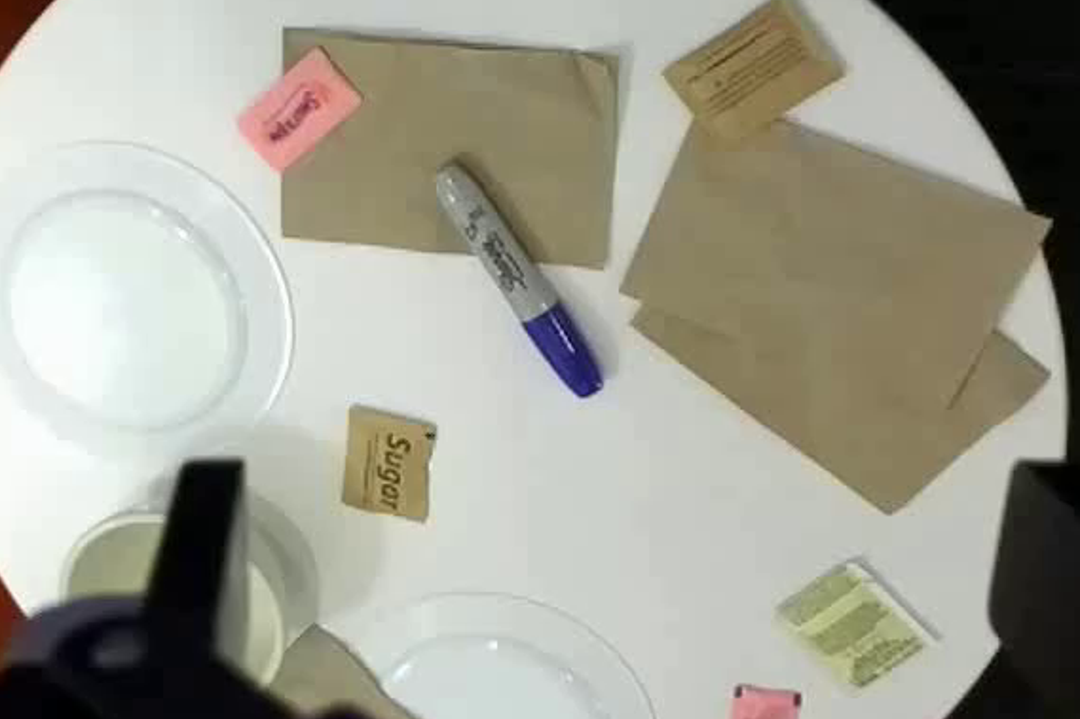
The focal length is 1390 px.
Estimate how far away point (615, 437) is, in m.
0.723
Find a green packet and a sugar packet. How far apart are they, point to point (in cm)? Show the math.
Green packet: at (856, 625), depth ≈ 74.2 cm
Sugar packet: at (386, 463), depth ≈ 75.7 cm
Offset in the image plane ≈ 26.4 cm
Depth offset = 75.7 - 74.2 = 1.5 cm
Distance = √(offset in the image plane² + depth offset²) = √(26.4² + 1.5²) = 26.4 cm
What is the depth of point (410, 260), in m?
0.704
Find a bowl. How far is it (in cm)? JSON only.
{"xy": [103, 554], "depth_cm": 79.3}
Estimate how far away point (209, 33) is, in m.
0.676
